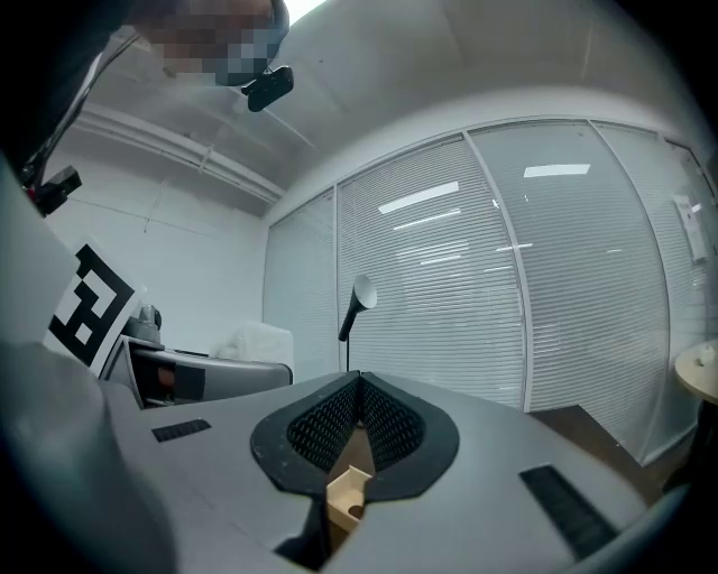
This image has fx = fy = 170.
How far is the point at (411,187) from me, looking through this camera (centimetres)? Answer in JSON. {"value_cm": 98.5}
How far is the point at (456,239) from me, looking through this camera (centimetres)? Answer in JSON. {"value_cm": 81.2}
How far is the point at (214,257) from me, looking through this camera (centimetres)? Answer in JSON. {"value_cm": 146.4}
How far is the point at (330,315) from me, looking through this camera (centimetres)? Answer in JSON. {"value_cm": 117.1}
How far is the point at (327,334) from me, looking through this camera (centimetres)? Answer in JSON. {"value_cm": 116.3}
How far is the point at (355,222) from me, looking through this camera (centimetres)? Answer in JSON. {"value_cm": 118.5}
